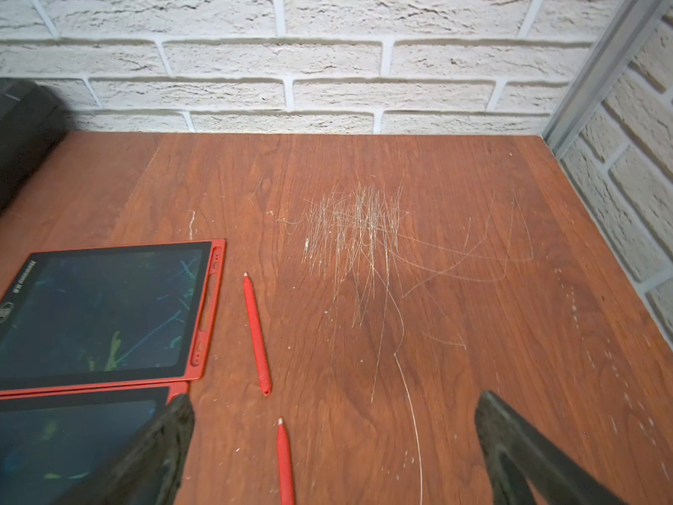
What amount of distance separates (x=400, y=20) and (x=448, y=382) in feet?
1.280

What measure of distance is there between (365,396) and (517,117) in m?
0.441

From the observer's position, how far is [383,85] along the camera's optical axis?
40.2cm

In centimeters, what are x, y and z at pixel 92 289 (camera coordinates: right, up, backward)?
(-24.9, -3.5, -29.1)

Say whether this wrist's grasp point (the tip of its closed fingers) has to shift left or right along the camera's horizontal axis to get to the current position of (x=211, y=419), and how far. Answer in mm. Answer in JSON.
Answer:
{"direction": "left", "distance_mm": 101}

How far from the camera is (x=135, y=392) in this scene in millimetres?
239

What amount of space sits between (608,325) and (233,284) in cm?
37.4

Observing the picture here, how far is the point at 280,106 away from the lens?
426mm

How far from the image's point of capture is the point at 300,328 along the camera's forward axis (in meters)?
0.269

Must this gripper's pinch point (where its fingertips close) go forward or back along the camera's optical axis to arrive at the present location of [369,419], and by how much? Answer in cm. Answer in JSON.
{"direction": "forward", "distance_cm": 13.2}

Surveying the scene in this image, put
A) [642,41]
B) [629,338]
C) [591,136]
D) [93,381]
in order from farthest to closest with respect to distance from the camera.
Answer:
[591,136], [642,41], [629,338], [93,381]

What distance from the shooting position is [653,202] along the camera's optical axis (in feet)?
0.929

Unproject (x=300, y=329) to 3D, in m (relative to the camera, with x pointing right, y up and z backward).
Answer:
(-0.034, -0.068, -0.268)

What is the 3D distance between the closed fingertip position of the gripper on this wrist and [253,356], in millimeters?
181

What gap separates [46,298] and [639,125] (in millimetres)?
655

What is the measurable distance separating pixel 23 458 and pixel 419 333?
1.072ft

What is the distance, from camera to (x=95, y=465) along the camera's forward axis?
0.213 metres

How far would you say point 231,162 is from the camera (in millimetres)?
400

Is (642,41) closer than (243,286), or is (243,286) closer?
(243,286)

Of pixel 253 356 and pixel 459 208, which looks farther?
pixel 459 208

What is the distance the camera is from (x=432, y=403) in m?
0.234

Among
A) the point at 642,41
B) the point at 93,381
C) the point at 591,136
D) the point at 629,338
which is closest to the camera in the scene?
the point at 93,381

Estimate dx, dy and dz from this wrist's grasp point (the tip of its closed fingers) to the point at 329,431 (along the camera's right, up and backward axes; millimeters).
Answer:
(-7, -81, -128)

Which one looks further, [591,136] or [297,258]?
[591,136]

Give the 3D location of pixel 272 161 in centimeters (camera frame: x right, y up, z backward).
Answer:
(-9.0, 12.0, -40.1)

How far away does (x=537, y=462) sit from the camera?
0.229 ft

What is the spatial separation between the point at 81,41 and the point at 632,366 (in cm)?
70.6
